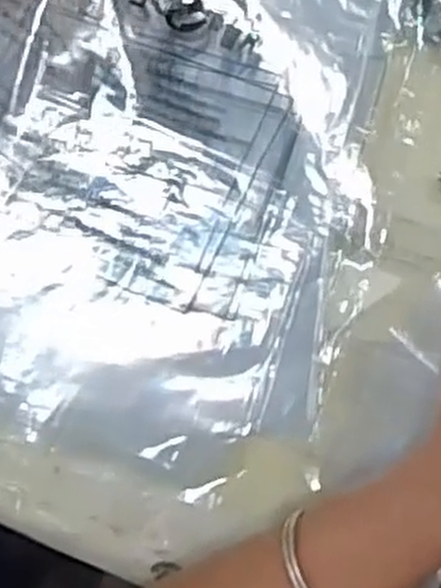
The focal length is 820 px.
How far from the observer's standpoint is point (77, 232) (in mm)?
500

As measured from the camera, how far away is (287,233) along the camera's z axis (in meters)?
0.483

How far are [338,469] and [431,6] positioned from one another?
27.0 cm

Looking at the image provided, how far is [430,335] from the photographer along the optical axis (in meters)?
0.464

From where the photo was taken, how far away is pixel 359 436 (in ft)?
1.494

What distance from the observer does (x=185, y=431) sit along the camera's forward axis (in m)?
0.467

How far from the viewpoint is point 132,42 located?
524 mm

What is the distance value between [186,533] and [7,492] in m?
0.102

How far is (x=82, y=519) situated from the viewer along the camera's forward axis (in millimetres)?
468

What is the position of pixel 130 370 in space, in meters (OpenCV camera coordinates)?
(-0.051, 0.043, 0.478)

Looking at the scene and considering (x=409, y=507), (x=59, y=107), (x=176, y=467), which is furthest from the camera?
(x=59, y=107)

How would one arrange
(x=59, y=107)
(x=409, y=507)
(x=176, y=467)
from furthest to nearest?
(x=59, y=107), (x=176, y=467), (x=409, y=507)

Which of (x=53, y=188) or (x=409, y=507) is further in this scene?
(x=53, y=188)

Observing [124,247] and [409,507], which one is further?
[124,247]

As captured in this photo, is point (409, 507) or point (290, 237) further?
point (290, 237)

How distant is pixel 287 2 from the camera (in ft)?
1.685

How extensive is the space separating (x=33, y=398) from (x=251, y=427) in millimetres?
126

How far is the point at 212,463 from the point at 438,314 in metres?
0.151

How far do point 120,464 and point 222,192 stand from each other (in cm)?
16.6

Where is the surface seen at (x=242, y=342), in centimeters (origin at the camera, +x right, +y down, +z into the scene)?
(1.3, 2.7, 47.2)

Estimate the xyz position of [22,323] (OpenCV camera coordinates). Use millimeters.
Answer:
(-114, 16, 487)

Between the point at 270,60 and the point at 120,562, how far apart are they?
310 millimetres

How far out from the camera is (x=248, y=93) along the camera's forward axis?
51.1cm
